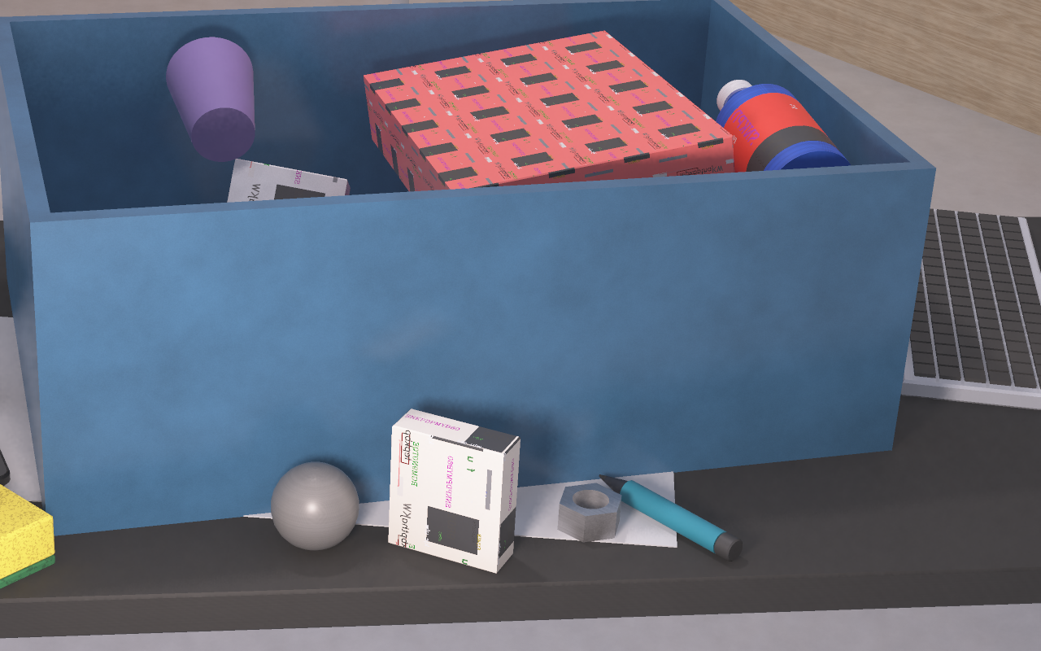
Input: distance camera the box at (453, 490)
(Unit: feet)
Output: About 4.2 ft.
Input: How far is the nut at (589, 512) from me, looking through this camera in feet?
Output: About 4.4 ft.
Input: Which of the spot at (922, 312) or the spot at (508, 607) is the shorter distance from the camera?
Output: The spot at (508, 607).
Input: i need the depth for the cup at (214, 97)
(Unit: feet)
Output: About 4.9 ft.
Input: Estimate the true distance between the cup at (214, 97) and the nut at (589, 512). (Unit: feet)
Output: About 1.4 ft.
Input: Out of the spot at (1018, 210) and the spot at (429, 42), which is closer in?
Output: The spot at (429, 42).
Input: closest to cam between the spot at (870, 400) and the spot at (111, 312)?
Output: The spot at (111, 312).
